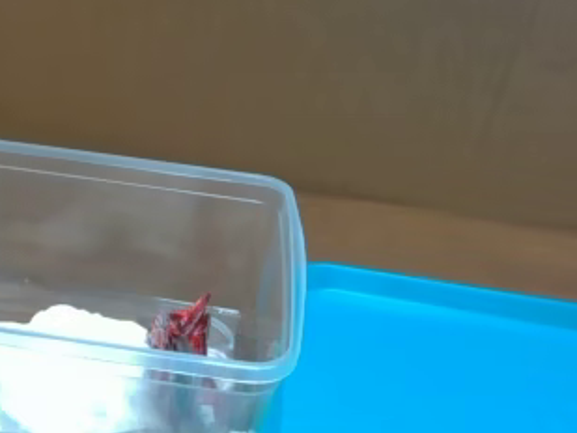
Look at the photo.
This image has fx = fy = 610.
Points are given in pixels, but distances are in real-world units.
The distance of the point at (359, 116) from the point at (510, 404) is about 31 cm.
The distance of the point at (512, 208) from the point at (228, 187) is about 37 cm.
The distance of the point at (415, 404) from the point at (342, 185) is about 31 cm.
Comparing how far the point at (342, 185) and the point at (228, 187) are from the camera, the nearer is the point at (228, 187).
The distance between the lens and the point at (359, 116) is 61 cm.
